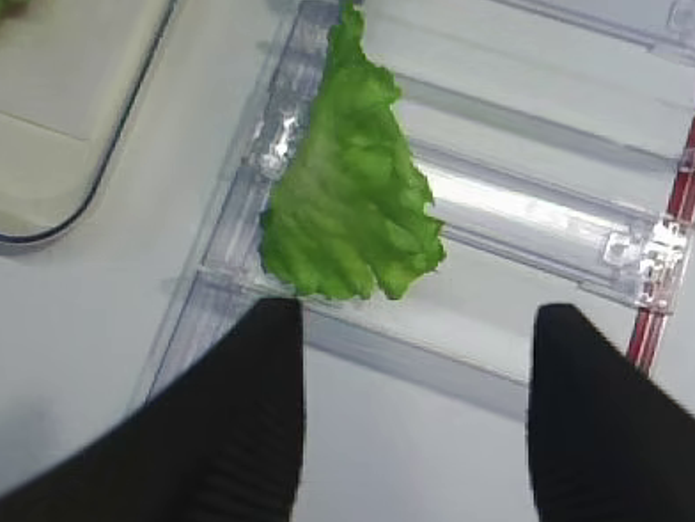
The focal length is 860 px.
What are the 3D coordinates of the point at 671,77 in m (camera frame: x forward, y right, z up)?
(0.354, 0.138, 0.078)

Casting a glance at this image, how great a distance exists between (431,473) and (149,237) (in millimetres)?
149

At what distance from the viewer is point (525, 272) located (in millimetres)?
352

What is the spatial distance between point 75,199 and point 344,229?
4.97 inches

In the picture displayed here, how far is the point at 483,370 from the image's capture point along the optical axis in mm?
349

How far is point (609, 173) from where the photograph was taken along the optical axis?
35.3cm

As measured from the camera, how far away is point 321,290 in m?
0.34

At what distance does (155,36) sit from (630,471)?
340 mm

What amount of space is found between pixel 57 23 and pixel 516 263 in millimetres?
223

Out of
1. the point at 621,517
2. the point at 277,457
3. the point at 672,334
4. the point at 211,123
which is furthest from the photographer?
the point at 211,123

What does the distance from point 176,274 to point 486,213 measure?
0.13 metres

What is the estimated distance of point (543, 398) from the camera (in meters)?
0.11

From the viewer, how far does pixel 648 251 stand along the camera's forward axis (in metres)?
0.35

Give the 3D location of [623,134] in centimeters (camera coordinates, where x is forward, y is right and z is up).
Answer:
(35.4, 11.6, 5.3)

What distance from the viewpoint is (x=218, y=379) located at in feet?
0.31

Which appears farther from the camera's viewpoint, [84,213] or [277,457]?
[84,213]

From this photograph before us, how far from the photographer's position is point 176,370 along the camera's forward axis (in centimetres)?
36.1

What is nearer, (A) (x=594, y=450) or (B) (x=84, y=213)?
(A) (x=594, y=450)

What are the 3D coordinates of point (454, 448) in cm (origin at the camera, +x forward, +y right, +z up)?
(34.7, 4.2, -7.3)

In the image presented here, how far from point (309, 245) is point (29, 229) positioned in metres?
0.12

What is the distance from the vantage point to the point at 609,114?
0.35m

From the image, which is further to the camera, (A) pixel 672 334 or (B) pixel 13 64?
(B) pixel 13 64

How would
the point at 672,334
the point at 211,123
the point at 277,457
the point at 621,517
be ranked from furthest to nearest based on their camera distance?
the point at 211,123 > the point at 672,334 > the point at 277,457 > the point at 621,517
